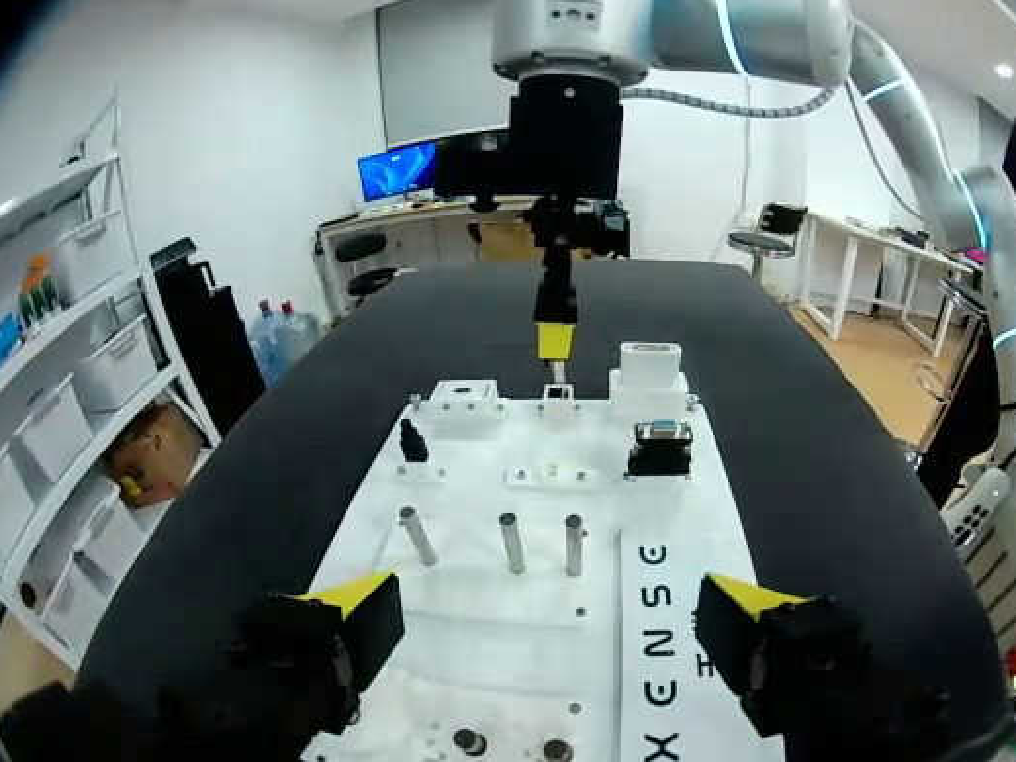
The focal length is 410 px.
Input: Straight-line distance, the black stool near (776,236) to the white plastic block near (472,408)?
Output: Roughly 253.7 cm.
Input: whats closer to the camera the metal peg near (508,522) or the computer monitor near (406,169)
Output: The metal peg.
